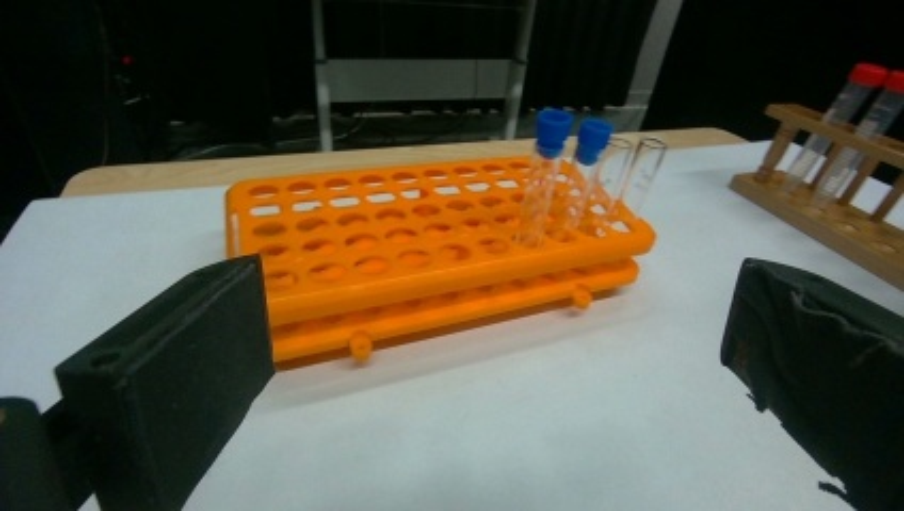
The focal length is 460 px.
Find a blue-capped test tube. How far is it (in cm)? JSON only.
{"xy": [553, 120], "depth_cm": 22.3}
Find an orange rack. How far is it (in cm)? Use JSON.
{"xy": [397, 262], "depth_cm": 23.9}
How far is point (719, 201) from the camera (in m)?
0.440
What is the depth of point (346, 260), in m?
0.236
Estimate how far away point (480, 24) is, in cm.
202.0
